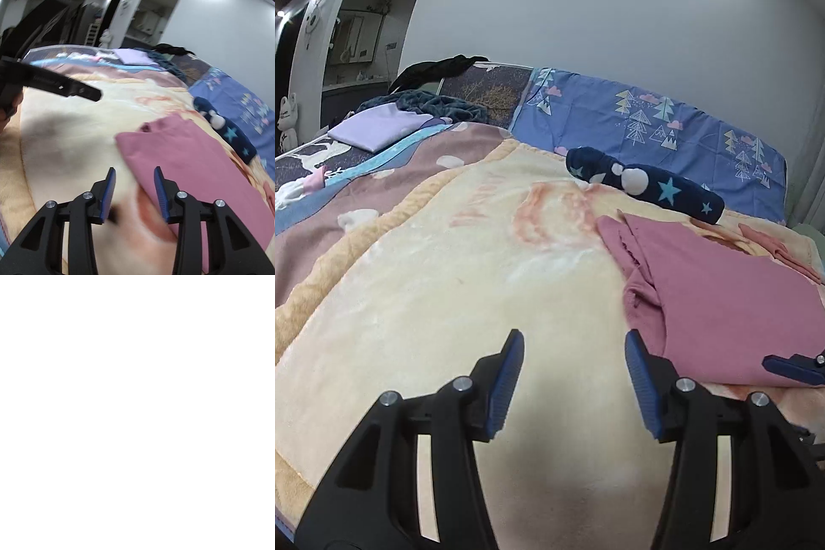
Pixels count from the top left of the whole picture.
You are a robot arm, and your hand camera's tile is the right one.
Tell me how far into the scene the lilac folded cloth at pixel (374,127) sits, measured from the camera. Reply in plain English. Relative to the camera, the lilac folded cloth at pixel (374,127) sits at a depth of 50.8 cm.
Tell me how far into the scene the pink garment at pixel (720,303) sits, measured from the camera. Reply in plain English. Relative to the camera, the pink garment at pixel (720,303) sits at a depth of 22.0 cm.
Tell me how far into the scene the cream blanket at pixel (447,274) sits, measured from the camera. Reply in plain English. Relative to the camera, the cream blanket at pixel (447,274) sits at a depth of 21.9 cm.
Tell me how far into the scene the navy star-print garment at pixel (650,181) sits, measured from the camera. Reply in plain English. Relative to the camera, the navy star-print garment at pixel (650,181) sits at a depth of 49.3 cm.
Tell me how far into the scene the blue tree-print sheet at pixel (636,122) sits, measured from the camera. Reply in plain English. Relative to the camera, the blue tree-print sheet at pixel (636,122) sits at a depth of 98.2 cm.
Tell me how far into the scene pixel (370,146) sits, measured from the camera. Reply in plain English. Relative to the camera, pixel (370,146) sits at a depth of 46.4 cm.
